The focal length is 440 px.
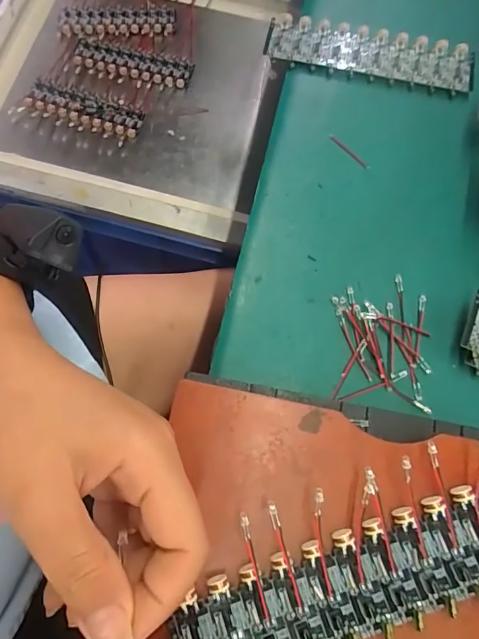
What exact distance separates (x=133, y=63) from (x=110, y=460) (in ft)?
1.861

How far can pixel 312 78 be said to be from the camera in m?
0.349

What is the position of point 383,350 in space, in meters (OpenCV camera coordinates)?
(0.090, 0.019, 0.289)

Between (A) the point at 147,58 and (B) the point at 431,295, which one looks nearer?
(B) the point at 431,295

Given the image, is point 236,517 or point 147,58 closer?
point 236,517

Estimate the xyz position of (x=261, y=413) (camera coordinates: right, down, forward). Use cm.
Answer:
(1.1, 5.0, 23.8)

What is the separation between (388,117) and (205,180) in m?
0.249

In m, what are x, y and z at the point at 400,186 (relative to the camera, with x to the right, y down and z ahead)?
(0.118, -0.100, 0.331)

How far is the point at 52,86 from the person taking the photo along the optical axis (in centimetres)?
53.4

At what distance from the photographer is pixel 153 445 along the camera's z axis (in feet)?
0.536

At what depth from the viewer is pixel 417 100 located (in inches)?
13.74

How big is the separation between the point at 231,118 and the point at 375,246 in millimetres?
333

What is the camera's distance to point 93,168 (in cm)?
51.6

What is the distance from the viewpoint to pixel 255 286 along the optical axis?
298 mm

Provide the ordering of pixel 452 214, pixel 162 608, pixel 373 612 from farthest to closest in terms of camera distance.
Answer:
pixel 452 214 > pixel 373 612 > pixel 162 608

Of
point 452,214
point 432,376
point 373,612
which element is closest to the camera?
point 373,612

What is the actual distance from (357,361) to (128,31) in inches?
21.93

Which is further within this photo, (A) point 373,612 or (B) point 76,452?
(A) point 373,612

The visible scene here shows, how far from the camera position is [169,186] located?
522 mm

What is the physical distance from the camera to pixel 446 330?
0.979 feet

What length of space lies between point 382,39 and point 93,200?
0.326 meters

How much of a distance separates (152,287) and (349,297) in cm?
24.7

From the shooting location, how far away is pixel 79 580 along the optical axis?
14.3 centimetres
